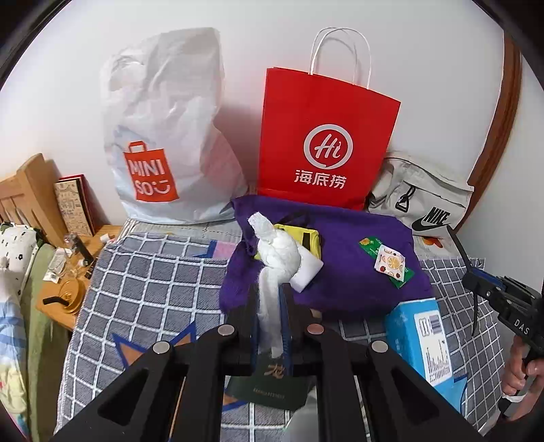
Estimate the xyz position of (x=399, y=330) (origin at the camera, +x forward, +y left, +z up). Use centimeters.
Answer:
(23.1, -18.5, -13.3)

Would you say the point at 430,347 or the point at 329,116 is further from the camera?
the point at 329,116

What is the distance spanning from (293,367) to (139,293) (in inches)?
11.66

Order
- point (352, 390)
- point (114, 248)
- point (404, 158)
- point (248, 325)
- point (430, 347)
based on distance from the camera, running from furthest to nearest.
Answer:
1. point (404, 158)
2. point (114, 248)
3. point (430, 347)
4. point (248, 325)
5. point (352, 390)

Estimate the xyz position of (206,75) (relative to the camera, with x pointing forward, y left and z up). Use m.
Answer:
(0.188, 0.075, 0.192)

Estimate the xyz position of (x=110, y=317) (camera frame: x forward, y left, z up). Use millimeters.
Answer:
(228, 236, -120)

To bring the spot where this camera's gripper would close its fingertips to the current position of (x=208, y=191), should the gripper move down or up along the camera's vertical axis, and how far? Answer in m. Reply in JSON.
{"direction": "up", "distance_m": 0.104}

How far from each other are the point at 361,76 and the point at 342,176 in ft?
0.765

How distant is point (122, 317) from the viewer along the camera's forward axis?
234 mm

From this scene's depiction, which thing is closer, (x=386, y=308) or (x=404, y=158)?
(x=386, y=308)

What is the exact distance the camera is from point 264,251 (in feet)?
0.449

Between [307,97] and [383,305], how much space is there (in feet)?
1.079

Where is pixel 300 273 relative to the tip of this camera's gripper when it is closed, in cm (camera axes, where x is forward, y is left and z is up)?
(14.5, -4.3, -1.5)

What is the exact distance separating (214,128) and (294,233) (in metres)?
0.207

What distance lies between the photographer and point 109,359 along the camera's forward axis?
0.608ft

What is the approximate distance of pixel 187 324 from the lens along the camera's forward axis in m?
0.253

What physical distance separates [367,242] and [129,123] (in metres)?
0.450

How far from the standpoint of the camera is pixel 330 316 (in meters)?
0.268

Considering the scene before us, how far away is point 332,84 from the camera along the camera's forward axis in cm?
24.0

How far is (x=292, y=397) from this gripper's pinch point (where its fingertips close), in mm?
125

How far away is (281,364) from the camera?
17.9cm

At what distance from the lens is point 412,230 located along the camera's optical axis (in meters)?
0.415

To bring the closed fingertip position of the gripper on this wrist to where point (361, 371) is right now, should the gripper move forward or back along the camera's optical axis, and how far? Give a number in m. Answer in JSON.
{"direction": "back", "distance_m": 0.071}

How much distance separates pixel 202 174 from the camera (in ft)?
0.888

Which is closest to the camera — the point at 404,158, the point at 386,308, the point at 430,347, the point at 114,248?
the point at 430,347

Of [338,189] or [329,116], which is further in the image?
[338,189]

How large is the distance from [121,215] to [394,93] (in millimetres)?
844
